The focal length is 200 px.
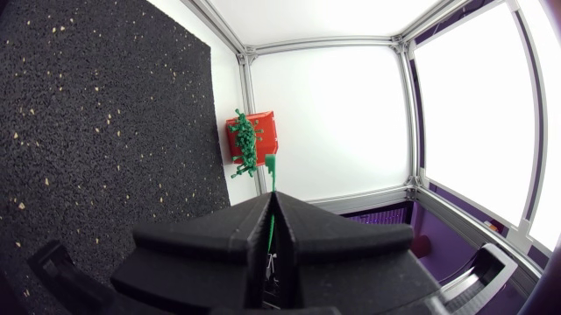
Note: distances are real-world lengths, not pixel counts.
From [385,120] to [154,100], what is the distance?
2.889ft

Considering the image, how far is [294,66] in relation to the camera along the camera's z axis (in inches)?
32.29

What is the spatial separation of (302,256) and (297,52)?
34.89 inches

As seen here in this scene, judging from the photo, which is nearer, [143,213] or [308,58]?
[143,213]

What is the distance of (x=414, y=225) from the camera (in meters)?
2.23

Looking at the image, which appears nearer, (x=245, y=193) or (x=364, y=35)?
(x=245, y=193)

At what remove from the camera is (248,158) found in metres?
0.48

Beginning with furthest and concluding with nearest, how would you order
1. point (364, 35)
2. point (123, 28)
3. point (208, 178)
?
point (364, 35) → point (208, 178) → point (123, 28)

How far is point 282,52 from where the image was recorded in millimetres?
816

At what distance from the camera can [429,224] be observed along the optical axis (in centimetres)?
196.5

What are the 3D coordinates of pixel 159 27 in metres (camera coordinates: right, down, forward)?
(-0.183, -0.188, 0.248)

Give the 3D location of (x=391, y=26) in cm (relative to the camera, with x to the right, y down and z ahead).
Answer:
(50.0, -48.6, 61.8)

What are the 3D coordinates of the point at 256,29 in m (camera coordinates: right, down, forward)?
(-0.058, -0.418, 0.647)

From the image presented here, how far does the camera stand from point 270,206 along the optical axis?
90mm

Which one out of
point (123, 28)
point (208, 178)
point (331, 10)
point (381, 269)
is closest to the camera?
point (381, 269)

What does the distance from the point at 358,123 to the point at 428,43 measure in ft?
1.60

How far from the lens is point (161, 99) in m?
0.26

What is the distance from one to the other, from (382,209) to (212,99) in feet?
9.38

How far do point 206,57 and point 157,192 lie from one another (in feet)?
1.13

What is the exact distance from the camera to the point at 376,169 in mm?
830

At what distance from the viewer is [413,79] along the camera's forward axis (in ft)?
2.39

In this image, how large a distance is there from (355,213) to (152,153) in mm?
2818
